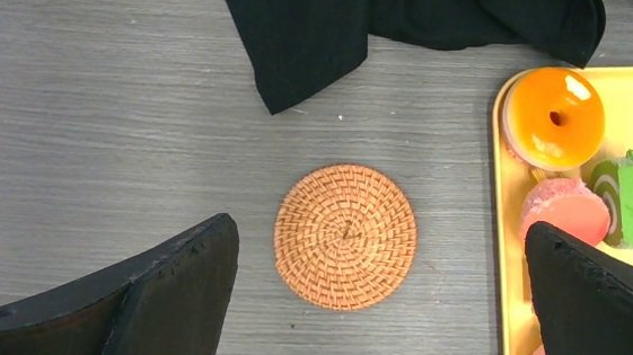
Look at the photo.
Is the orange donut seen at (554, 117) lost if only the right half of the frame is kept?
=> no
If the photo is revealed on screen with a downward wipe, which of the orange donut or the green cube seen at (631, 179) shows up first?
=> the orange donut
Would a gripper nudging the green cube seen at (631, 179) straight to the image's closest side edge push it left or right?
=> right
